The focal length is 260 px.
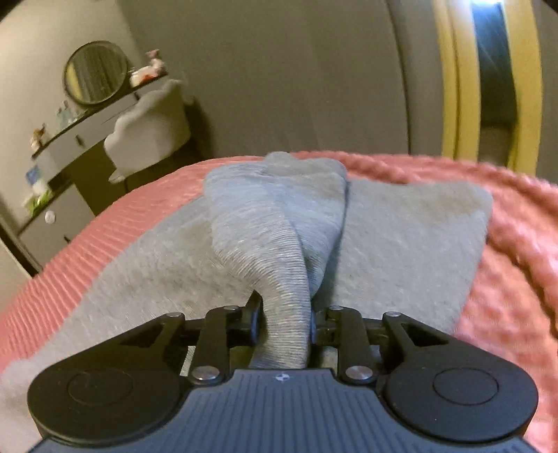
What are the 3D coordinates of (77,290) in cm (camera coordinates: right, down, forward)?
(-29.4, 8.1, 27.6)

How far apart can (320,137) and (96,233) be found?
2.858ft

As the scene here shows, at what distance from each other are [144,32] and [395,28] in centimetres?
140.0

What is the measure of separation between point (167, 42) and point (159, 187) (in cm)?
116.7

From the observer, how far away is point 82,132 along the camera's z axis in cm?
91.1

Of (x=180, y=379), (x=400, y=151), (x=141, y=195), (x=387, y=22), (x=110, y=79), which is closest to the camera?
(x=180, y=379)

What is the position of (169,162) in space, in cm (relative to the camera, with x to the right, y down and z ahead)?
(-68.7, -42.1, 139.8)

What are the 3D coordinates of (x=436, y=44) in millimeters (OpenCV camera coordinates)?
(478, -598, 551)

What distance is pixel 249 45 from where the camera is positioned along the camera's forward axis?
83.4 cm

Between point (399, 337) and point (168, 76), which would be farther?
point (168, 76)

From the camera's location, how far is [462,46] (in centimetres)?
52.8

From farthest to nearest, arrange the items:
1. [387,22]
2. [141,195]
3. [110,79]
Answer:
[110,79] → [387,22] → [141,195]

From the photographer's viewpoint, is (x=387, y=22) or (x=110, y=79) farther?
(x=110, y=79)

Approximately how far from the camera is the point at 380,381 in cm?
5.3

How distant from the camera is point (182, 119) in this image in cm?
114.2

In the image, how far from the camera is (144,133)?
0.978 m

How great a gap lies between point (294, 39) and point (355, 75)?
25.7 centimetres

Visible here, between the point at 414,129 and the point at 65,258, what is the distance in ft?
3.497

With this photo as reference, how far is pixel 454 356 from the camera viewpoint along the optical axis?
0.177 feet

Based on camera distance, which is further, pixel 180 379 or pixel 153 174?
pixel 153 174

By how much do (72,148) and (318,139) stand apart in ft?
3.850

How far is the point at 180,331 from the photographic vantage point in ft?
0.261

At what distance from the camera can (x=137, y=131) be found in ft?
3.117
